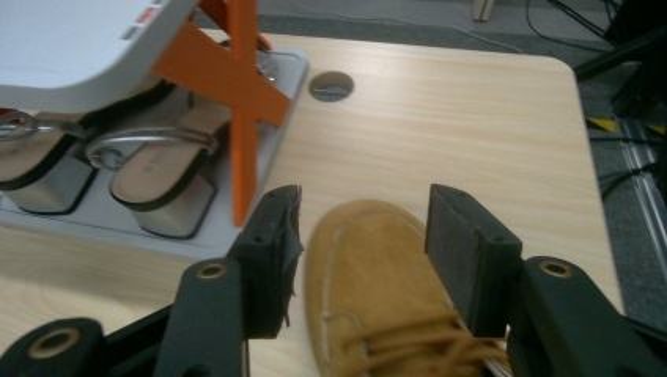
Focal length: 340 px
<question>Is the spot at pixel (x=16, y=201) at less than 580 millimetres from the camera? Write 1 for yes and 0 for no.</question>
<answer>1</answer>
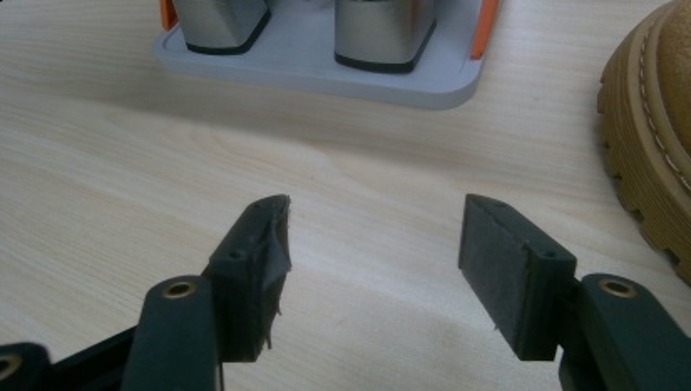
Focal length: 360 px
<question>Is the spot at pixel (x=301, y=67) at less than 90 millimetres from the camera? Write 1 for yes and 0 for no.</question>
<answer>0</answer>
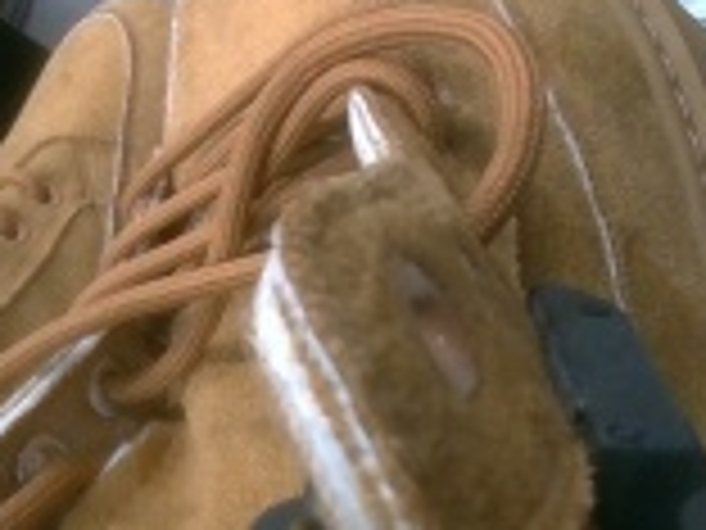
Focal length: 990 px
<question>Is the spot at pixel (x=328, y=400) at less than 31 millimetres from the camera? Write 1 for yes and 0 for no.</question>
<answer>0</answer>
